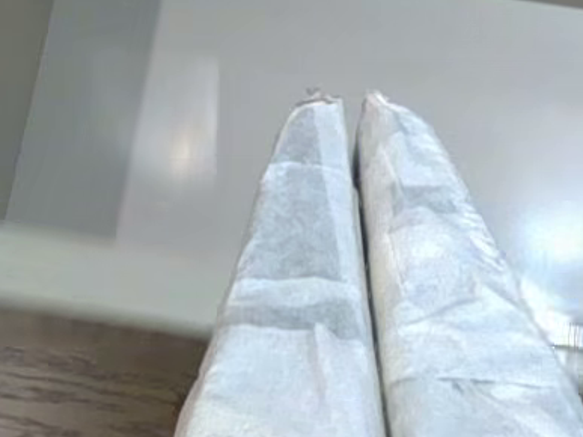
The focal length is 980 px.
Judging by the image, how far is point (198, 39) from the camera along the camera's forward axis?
0.558 meters

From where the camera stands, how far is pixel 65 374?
0.884 metres

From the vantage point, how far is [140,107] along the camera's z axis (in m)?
0.547

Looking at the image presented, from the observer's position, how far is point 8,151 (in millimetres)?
510

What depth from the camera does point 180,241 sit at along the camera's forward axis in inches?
20.76

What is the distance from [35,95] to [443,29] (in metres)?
0.235

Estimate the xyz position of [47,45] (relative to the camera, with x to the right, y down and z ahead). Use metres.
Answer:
(-0.140, -0.098, 0.552)

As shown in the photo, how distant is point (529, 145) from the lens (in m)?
0.555

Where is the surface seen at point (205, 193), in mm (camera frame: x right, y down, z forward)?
(-48, -14, 537)

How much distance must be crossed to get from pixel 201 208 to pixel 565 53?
0.229 meters

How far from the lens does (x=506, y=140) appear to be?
21.83 inches

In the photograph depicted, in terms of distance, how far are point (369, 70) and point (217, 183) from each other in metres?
0.109

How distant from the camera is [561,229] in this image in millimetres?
544

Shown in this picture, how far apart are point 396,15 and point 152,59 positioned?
14.3cm

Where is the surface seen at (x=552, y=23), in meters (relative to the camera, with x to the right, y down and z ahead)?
(0.150, -0.113, 0.573)

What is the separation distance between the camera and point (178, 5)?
0.563m
